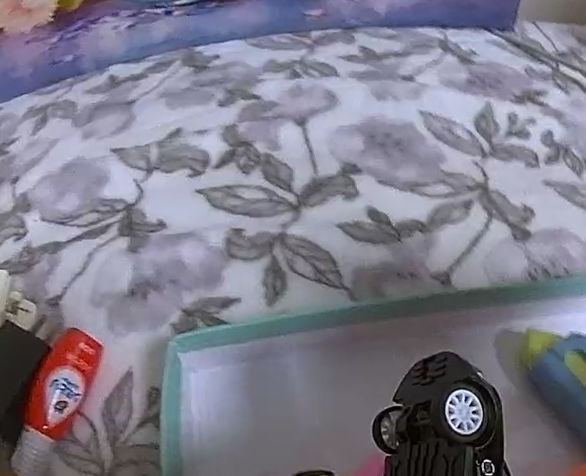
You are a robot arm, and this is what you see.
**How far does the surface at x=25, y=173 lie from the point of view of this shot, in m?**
0.346

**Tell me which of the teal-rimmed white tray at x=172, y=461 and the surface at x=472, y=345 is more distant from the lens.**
surface at x=472, y=345

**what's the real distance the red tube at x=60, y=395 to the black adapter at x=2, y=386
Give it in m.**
0.033

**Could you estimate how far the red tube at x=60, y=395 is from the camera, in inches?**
8.4

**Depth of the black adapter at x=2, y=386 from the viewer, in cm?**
21.1

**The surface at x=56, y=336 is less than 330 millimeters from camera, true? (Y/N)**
Y.

